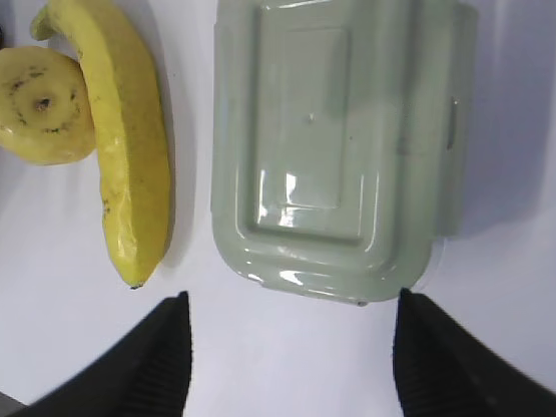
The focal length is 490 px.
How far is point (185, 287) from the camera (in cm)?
31.2
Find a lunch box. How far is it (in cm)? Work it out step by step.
Position in the image: (337, 151)
Endpoints: (213, 149), (464, 153)
Size in pixels = √((464 - 213)² + (153 - 149)²) = 251 px
True size ≈ 10.6 cm
Distance from the camera = focal length × true size / size in pixels = 490 × 10.6 / 251 = 20.7 cm
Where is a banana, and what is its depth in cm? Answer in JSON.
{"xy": [123, 151], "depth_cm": 27.3}
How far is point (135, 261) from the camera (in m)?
0.28
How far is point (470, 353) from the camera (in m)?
0.09
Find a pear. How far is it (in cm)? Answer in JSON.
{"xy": [33, 105], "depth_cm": 27.6}
